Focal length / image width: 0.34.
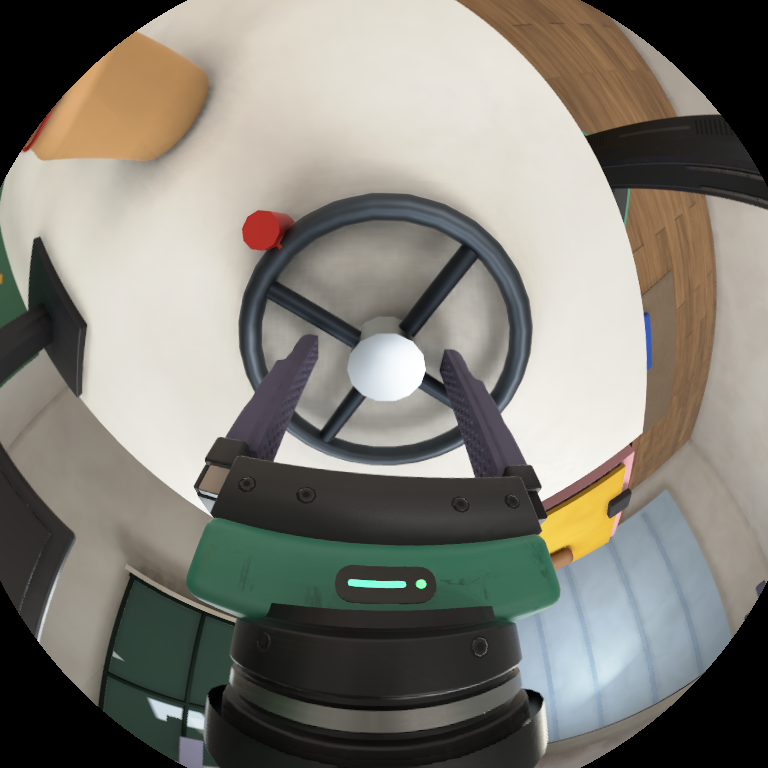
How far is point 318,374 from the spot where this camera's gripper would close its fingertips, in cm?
5.5

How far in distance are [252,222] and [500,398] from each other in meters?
0.184

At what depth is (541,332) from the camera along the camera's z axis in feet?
0.563

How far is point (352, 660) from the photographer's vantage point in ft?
0.064

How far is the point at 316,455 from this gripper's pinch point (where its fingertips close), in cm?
13.1

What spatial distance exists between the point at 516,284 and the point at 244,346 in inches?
6.46

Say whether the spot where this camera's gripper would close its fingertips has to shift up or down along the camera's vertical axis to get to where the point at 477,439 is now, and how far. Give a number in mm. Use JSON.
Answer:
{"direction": "down", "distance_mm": 43}

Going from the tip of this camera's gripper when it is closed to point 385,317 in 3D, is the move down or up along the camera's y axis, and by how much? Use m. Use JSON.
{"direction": "up", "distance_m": 0.021}

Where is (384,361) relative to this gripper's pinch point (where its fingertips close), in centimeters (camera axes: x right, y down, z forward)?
(0.2, 0.8, -2.5)

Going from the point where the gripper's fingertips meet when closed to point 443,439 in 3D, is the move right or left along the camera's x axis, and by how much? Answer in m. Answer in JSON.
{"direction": "right", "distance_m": 0.047}

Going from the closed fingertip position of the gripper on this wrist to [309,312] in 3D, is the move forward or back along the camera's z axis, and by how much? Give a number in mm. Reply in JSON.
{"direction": "back", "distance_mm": 31}

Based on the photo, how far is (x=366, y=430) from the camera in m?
0.221

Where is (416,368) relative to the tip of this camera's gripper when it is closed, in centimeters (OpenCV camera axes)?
(2.0, 1.1, -2.2)

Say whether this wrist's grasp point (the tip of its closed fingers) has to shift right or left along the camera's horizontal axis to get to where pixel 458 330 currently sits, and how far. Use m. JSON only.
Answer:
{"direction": "right", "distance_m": 0.054}

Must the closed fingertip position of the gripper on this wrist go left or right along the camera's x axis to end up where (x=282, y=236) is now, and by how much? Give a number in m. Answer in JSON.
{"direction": "left", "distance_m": 0.050}

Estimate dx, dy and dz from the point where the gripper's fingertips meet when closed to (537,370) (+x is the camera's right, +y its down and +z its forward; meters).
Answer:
(0.129, 0.009, 0.023)

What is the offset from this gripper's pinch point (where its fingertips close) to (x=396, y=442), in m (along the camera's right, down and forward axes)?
(0.013, 0.073, 0.062)

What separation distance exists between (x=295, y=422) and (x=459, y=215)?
0.168 m

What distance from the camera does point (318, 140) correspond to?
10.4cm

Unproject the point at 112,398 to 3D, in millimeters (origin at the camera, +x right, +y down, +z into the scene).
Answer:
(-357, 19, 207)
